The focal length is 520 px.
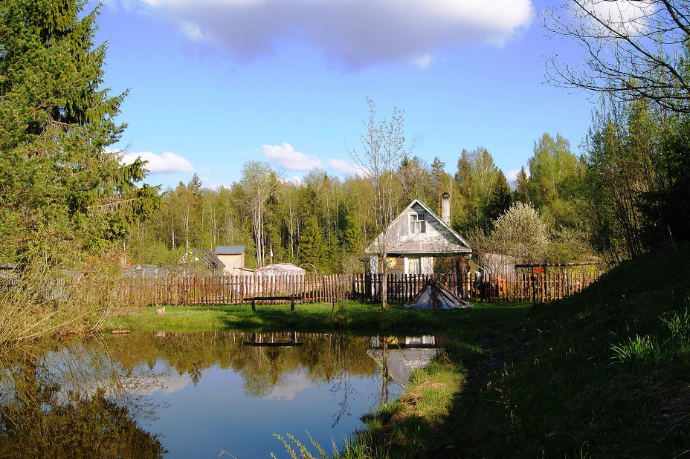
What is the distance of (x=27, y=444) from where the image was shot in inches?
275

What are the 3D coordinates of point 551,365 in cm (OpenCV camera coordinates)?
(270, 178, 684)

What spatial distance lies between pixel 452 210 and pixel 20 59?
161ft

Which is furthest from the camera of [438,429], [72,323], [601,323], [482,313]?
[482,313]

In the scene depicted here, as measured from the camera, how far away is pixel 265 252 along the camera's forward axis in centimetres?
6513

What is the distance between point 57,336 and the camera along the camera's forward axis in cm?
1453

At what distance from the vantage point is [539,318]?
11946 millimetres

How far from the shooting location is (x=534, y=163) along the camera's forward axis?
216 feet

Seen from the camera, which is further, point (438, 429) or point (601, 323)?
point (601, 323)

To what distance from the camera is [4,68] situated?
1501 cm

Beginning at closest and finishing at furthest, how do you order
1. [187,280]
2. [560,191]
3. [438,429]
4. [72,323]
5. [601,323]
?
[438,429] → [601,323] → [72,323] → [187,280] → [560,191]

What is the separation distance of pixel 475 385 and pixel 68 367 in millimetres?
8867

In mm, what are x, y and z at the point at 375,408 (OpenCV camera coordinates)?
(490, 2795, 8284)

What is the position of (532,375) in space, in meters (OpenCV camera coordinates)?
(2.47, 1.91, 6.87)

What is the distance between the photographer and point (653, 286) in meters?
8.67

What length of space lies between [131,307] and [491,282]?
15047 millimetres

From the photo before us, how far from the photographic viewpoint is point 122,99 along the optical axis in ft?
68.9

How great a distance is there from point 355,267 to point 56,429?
1464 inches

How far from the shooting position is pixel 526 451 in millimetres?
4429

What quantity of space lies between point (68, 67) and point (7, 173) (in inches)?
190

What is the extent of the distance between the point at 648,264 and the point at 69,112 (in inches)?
794

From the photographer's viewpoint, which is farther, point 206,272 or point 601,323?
point 206,272
